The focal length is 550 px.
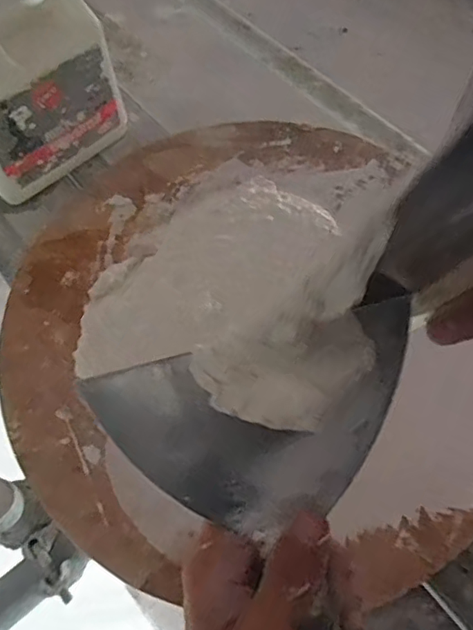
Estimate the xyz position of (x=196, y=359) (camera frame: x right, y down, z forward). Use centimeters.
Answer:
(-1.6, 1.8, 22.5)

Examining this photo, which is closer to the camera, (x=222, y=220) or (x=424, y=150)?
(x=222, y=220)

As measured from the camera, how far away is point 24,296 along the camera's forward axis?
2.132 ft

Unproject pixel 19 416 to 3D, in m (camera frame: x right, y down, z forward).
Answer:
(-0.232, 0.108, 0.582)

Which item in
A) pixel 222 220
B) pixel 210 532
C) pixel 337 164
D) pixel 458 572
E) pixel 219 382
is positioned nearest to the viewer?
pixel 219 382

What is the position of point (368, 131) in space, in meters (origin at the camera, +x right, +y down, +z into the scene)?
(0.225, -0.314, 0.919)

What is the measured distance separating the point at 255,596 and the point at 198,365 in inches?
3.96

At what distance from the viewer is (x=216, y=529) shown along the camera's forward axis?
0.797 feet

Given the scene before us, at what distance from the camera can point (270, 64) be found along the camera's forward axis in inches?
37.81

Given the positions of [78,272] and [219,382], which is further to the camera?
[78,272]

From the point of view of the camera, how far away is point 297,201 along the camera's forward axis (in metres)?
0.668

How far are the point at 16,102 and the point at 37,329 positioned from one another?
0.263 meters

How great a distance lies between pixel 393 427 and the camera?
587 millimetres

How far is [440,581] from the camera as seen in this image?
53.0 cm

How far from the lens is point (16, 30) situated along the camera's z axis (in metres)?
0.580

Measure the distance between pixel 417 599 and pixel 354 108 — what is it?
72.2 centimetres

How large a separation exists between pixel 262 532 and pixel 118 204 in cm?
53.8

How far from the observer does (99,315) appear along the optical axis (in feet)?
2.006

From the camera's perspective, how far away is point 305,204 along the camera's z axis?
665 mm

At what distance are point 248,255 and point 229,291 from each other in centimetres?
5.0

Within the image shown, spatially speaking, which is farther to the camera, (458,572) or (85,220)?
(85,220)

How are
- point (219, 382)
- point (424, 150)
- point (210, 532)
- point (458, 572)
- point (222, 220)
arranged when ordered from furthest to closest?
point (424, 150) > point (222, 220) > point (458, 572) > point (210, 532) > point (219, 382)
